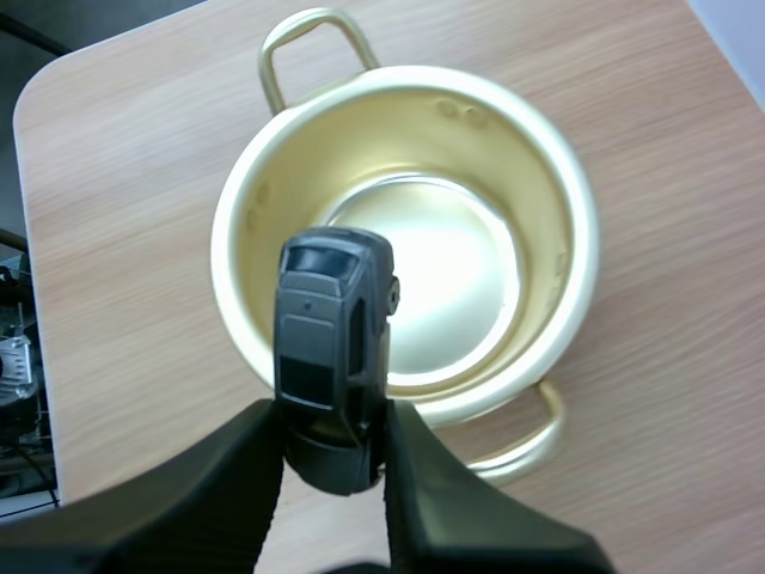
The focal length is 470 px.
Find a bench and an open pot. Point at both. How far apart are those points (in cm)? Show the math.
Bench: pixel (669, 395), depth ≈ 22.9 cm
Open pot: pixel (502, 144), depth ≈ 21.8 cm
Gap across the image ≈ 14.9 cm
Depth gap = 22.9 - 21.8 = 1.1 cm
Straight-line distance = √(gap across the image² + depth gap²) = √(14.9² + 1.1²) = 14.9 cm
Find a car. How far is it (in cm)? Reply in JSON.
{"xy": [329, 359], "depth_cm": 10.1}
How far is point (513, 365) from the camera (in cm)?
17.2
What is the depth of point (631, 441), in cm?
22.6
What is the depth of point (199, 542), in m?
0.07
